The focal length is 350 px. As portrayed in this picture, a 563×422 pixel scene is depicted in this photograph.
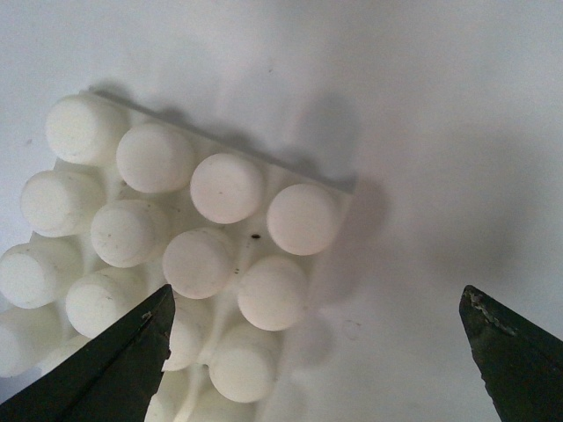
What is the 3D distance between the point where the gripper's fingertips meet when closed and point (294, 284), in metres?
0.034

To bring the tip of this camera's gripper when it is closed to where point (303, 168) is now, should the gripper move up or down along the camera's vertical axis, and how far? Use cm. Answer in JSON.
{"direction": "up", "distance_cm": 4.3}

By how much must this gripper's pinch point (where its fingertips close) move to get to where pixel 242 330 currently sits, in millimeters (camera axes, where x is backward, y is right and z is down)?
(-41, -24, 24)

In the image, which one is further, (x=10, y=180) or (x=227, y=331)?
(x=10, y=180)

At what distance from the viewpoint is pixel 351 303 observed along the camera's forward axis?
156mm

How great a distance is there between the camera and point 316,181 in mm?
154

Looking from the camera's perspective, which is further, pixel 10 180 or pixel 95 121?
pixel 10 180

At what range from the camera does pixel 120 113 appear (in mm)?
145

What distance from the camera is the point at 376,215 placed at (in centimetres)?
15.3

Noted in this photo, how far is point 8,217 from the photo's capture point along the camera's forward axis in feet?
0.556

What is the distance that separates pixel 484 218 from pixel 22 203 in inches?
7.60

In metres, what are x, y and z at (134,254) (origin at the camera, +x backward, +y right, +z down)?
(-0.138, -0.058, 0.016)

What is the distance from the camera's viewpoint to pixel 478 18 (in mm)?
144

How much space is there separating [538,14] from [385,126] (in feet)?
0.246

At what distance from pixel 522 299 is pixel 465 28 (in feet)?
0.386

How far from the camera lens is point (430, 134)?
5.85 inches

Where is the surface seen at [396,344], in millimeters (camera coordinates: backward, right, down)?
(-155, 51, 58)

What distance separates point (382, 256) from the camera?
154 mm

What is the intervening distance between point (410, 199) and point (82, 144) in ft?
0.448

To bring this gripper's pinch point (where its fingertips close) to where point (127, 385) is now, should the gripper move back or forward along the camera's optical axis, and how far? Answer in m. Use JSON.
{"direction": "back", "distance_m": 0.025}

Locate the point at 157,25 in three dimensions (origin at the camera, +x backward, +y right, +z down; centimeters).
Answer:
(-15.6, -5.6, -8.5)

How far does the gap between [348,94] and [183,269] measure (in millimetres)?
100

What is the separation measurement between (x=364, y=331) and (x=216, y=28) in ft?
0.492

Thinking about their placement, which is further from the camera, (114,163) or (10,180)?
(10,180)

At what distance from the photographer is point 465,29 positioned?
0.145m
